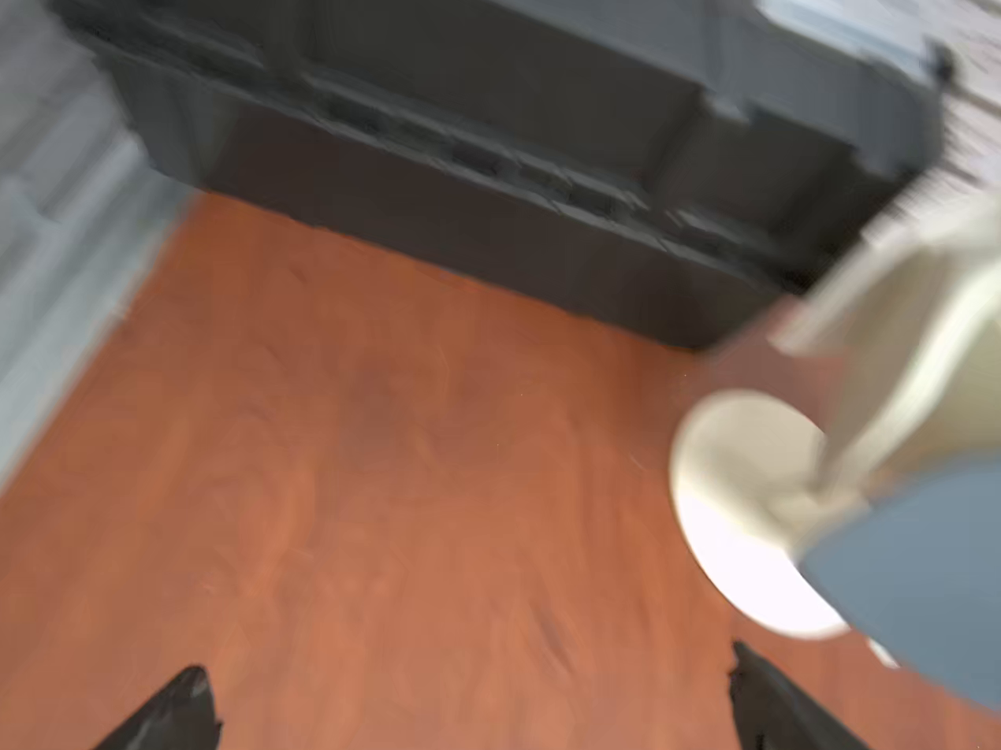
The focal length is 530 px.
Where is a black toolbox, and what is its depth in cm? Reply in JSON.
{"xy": [503, 83], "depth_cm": 23.0}
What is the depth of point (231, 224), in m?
0.337
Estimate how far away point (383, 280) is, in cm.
34.5
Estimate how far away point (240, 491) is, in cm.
27.9
